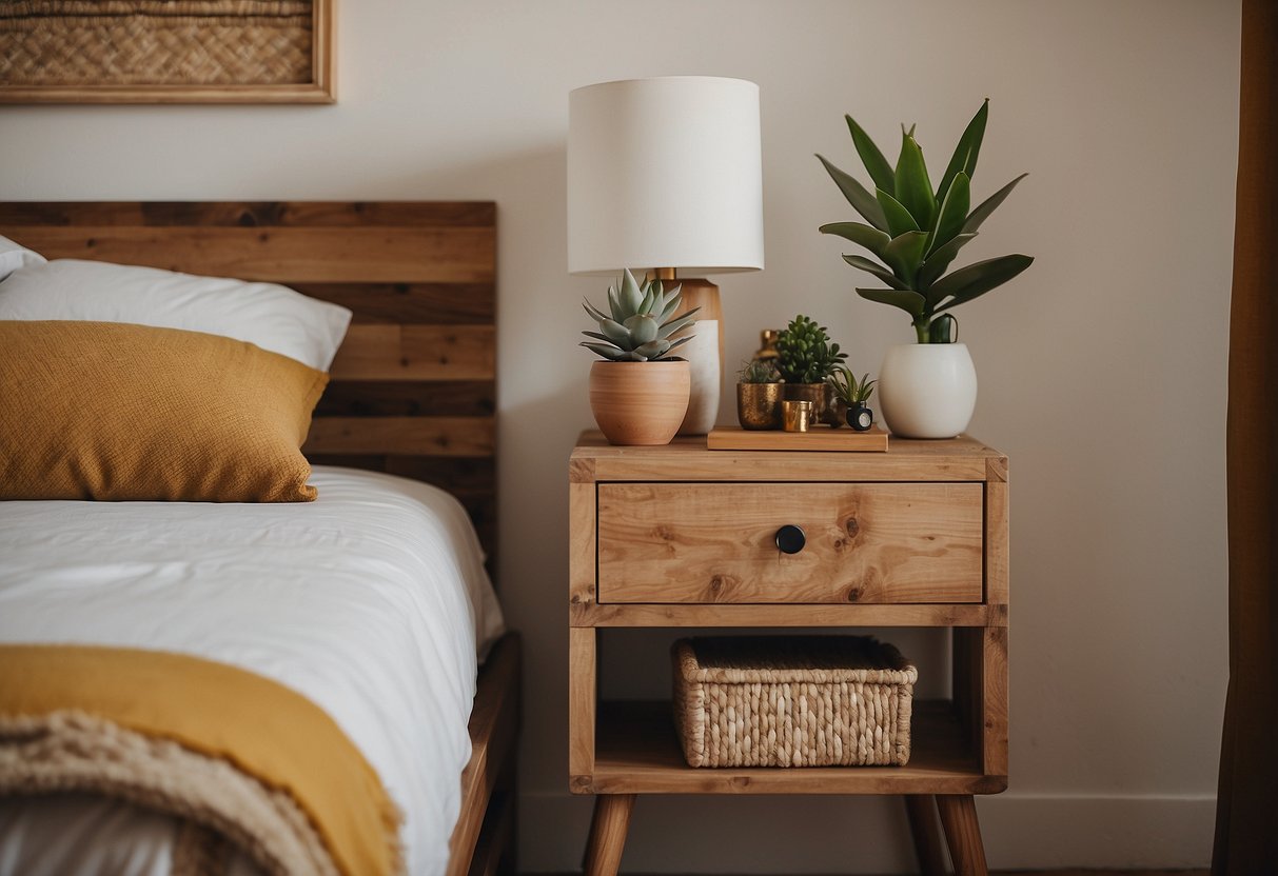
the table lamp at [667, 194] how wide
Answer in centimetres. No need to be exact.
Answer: 23 cm
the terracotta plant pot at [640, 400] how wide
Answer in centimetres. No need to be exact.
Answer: 11 cm
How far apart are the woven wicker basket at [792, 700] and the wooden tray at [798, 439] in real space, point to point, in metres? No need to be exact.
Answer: 0.29 m
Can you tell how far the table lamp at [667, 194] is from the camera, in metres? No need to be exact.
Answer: 1.65 m
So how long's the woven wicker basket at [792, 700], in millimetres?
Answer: 266 mm
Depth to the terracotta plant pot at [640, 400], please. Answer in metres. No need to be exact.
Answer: 1.61 m
